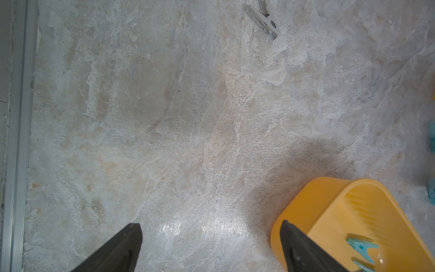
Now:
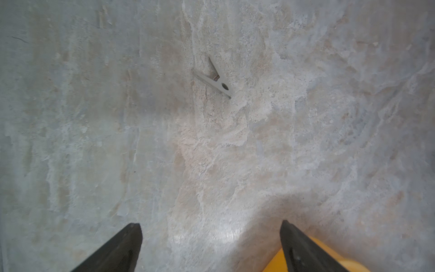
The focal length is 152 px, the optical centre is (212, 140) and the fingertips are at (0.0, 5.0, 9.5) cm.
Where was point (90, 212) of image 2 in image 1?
[128, 125]
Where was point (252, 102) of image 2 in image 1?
[291, 48]
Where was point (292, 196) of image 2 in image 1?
[316, 141]
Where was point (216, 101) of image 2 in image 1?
[261, 40]
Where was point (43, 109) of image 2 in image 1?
[94, 7]
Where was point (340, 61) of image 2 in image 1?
[363, 29]
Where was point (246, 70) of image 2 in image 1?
[289, 18]
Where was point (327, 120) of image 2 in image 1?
[349, 78]
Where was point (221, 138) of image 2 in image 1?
[262, 75]
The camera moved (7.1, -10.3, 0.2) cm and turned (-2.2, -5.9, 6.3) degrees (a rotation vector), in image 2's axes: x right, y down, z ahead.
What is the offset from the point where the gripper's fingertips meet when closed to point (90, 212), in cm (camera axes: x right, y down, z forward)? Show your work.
Match in image 1: (128, 125)
Lens distortion: small
Corrected for the turn = (128, 125) rotated by (2.2, 5.9, -6.3) degrees = (146, 128)
Shift in y = 128 - 212 = -84 px
Pixels from centre = 128 - 140 = -12 px
Depth = (focal length * move down - pixels from centre * move ahead) / shift = (152 * (-10.3) - (-12) * 0.2) / (-84) = (-1565.6 - (-2.4)) / (-84) = -1563.2 / (-84) = 18.6 cm
Right of the camera: about -15.0 cm
Down from the camera: about 8.3 cm
From the fingertips = (right, down, depth) - fingertips = (-15.0, 8.3, 18.6) - (0.0, 5.0, 9.5) = (-15.0, 3.3, 9.1) cm
Would closing now pinch that exact spot? no
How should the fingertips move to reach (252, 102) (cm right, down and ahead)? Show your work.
Match in image 1: (291, 48)
Lens distortion: small
Corrected for the turn = (291, 48) rotated by (2.2, 5.9, -6.3) degrees = (302, 24)
Shift in y = 24 - 102 = -78 px
Pixels from centre = 24 - 140 = -116 px
Depth = (focal length * move down - pixels from centre * move ahead) / shift = (152 * (-10.3) - (-116) * 0.2) / (-78) = (-1565.6 - (-23.2)) / (-78) = -1542.4 / (-78) = 19.8 cm
Right of the camera: about 5.2 cm
Down from the camera: about -4.7 cm
From the fingertips = (right, down, depth) - fingertips = (5.2, -4.7, 19.8) - (0.0, 5.0, 9.5) = (5.2, -9.7, 10.3) cm
Would closing now pinch that exact spot? no
